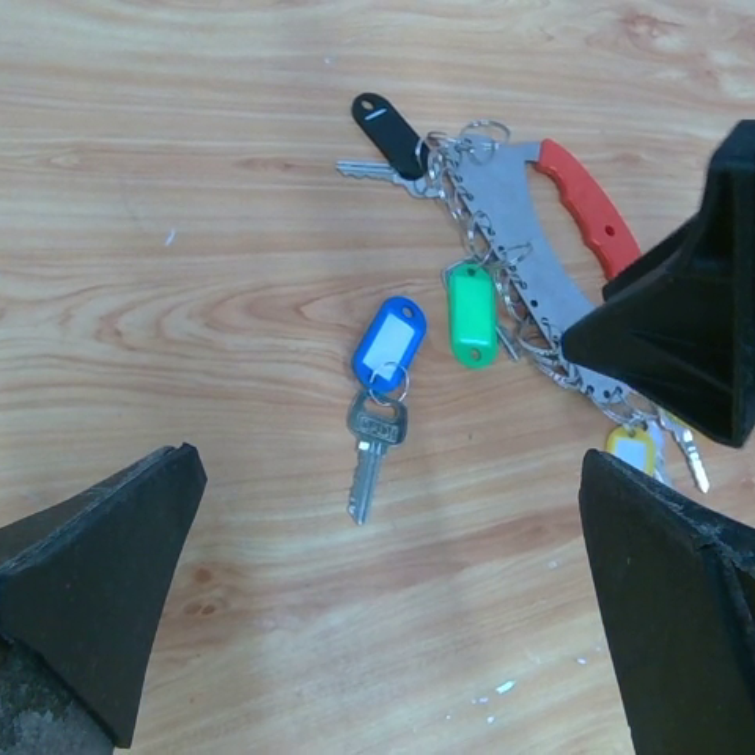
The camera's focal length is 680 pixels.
Q1. If you nudge a selection box from the blue tag at column 383, row 357 to the yellow-tagged key at column 633, row 439 on this image using arrow keys, do you press right or left?
A1. Right

Q2. In a mirrored, selfie-style preview of this shot, which way from the yellow-tagged key at column 633, row 439 is the blue tag at column 383, row 357: left or right?
A2. Right

Q3. If this photo were turned upside down, which would then appear higher in it: the green-tagged key at column 471, row 290 or the yellow-tagged key at column 633, row 439?
A3. The yellow-tagged key

